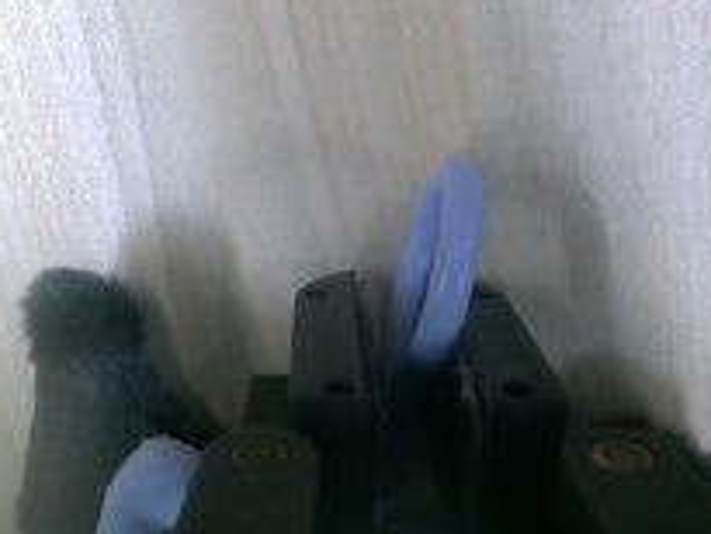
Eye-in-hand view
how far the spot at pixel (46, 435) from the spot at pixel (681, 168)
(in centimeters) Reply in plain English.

roughly 9.8 cm

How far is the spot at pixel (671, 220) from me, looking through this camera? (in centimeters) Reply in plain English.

I'd estimate 9.8 cm.

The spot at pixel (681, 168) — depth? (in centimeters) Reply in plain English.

9.6 cm or so.

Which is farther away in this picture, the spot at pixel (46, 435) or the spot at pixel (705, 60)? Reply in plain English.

The spot at pixel (46, 435) is further away.

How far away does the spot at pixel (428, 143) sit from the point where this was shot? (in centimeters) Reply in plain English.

About 10.1 cm.

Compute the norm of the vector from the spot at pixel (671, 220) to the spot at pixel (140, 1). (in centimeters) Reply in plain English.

That's roughly 7.6 cm.

